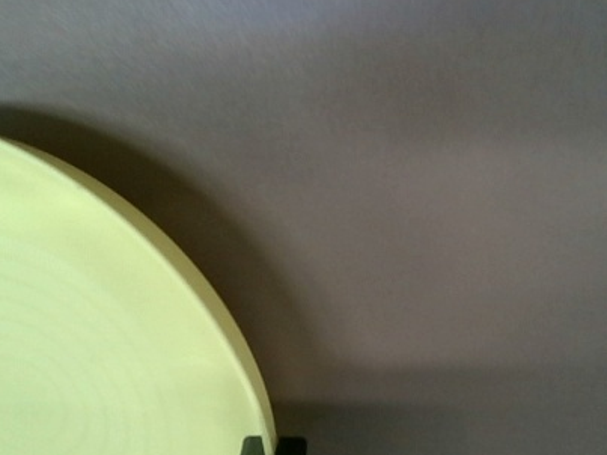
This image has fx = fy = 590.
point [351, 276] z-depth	14.3 cm
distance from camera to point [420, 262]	13.8 cm
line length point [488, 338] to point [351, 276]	3.7 cm
